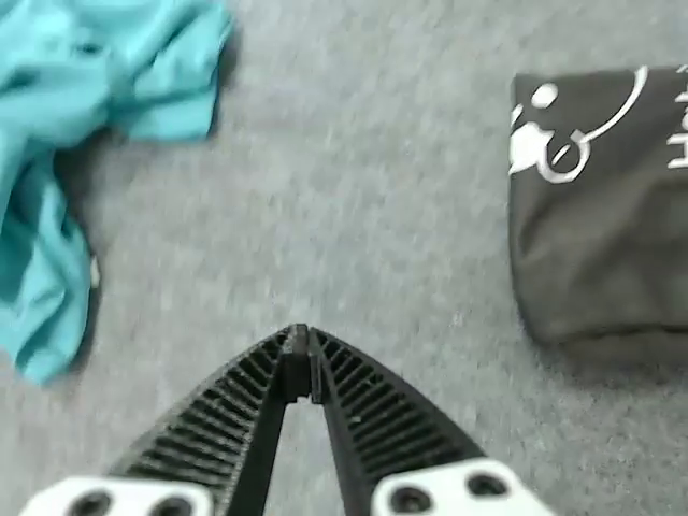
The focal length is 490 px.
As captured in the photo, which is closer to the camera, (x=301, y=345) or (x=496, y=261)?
(x=301, y=345)

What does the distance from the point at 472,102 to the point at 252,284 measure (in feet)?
0.553

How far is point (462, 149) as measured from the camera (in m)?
0.287

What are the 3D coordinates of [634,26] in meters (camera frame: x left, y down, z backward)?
(-0.180, -0.135, -0.291)

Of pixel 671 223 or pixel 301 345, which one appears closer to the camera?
pixel 301 345

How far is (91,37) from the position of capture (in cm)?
28.7

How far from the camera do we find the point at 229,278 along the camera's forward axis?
11.31 inches

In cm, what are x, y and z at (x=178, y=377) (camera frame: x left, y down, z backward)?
(8.8, 7.2, -28.1)

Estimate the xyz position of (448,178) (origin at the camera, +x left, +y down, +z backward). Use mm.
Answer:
(-68, -43, -285)

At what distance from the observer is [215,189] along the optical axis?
0.296 metres

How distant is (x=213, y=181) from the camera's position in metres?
0.297

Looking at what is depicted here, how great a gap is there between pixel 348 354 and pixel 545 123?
22.5 cm

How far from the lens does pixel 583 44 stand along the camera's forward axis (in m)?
0.291

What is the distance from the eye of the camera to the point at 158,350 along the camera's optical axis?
0.284m

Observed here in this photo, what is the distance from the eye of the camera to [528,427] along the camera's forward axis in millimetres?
263

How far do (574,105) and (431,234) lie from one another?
4.26 inches

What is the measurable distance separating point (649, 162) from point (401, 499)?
0.277m

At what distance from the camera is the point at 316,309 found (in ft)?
0.919

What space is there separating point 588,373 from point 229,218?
219 mm

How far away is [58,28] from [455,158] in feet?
0.792
